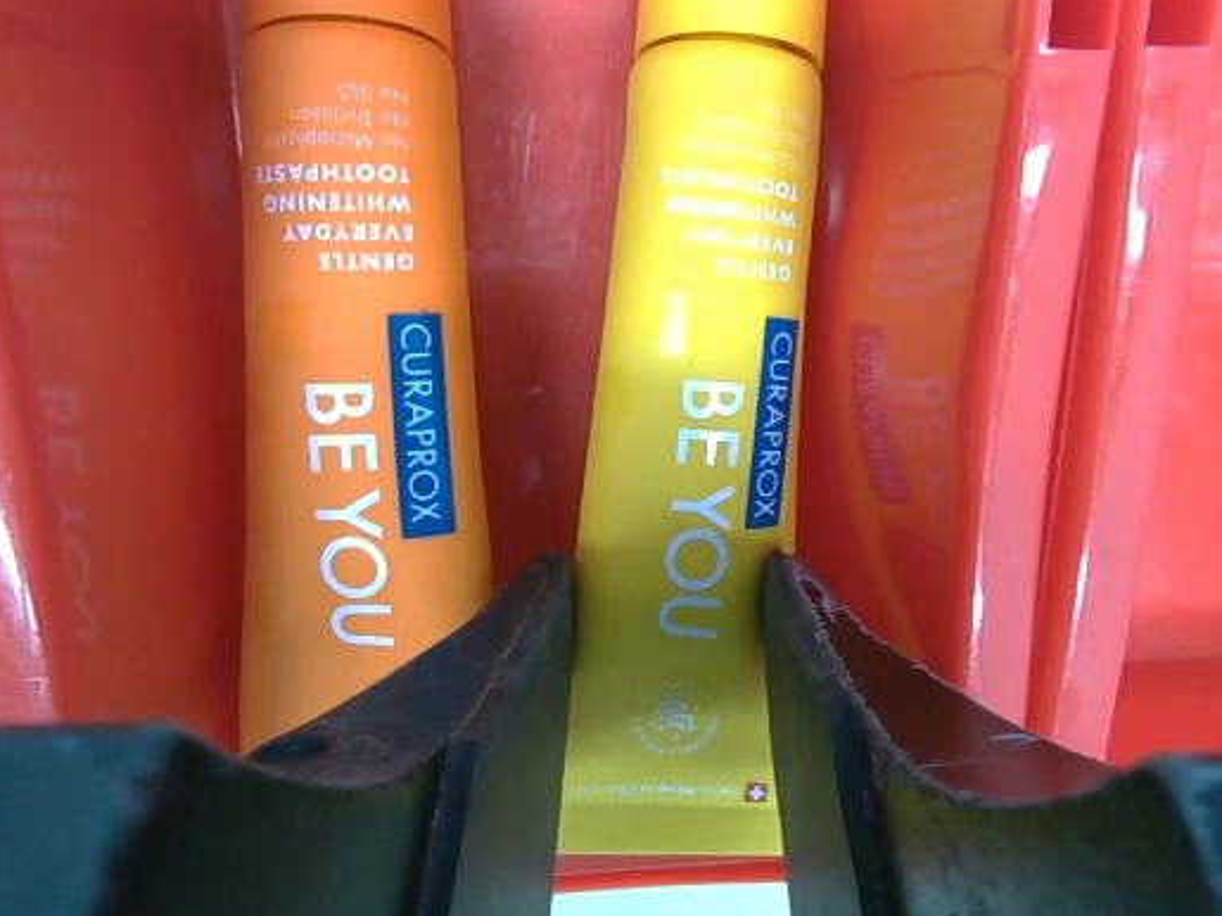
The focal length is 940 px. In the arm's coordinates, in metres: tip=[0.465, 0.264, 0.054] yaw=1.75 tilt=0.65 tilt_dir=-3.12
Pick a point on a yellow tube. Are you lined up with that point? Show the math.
Yellow tube: at (689, 501)
Spot straight below the gripper: (669, 575)
Error right in the picture: about 0.002 m
Error up in the picture: about 0.015 m
Picture right, in the arm's axes = (cos(yaw), sin(yaw)) = (cos(1.75), sin(1.75)) = (-0.178, 0.984)
Picture up, in the arm's axes = (-sin(yaw), cos(yaw)) = (-0.984, -0.178)
Move = error right * picture right + error up * picture up = 0.002 * (-0.178, 0.984) + 0.015 * (-0.984, -0.178) = (-0.015, -0.001) m
New position = tip + move = (0.465, 0.264) + (-0.015, -0.001) = (0.450, 0.263) m
Distance to move = sqrt((-0.015)^2 + (-0.001)^2) = 0.015 m
Lined up (within 0.02 m)? 0.015 < 0.02, so yes
